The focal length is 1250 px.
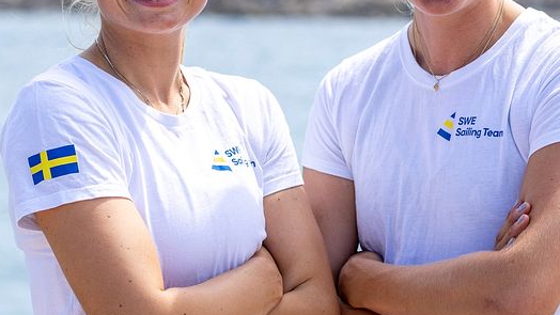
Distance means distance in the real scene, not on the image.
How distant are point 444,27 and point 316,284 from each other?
0.59 meters

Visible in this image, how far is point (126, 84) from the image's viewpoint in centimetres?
238

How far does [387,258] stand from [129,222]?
2.06 ft

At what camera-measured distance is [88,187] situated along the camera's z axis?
2.20 metres

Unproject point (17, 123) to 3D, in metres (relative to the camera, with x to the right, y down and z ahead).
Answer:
(-0.47, -0.06, 2.24)

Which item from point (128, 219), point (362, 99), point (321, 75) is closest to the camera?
point (128, 219)

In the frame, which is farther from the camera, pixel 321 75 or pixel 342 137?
pixel 321 75

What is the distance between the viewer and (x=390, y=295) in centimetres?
250

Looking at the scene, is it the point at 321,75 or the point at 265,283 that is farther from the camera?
the point at 321,75

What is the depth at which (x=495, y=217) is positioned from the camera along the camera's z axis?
244 cm

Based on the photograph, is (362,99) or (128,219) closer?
(128,219)

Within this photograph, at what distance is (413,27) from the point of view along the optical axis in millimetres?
2679

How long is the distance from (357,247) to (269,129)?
0.35 meters

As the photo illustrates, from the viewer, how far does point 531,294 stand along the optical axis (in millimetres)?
2313

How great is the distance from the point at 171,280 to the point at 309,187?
506mm

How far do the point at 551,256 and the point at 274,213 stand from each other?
570 mm

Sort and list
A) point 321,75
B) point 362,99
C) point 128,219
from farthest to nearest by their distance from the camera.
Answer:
1. point 321,75
2. point 362,99
3. point 128,219

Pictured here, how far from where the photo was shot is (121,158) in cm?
227

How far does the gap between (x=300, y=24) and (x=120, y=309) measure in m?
37.8

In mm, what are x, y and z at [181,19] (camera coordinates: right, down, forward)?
(-190, -264, 2394)

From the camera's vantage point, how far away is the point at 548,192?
91.4 inches

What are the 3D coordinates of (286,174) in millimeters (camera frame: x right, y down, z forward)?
(14, 35, 2569)

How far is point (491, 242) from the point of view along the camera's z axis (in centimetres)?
245
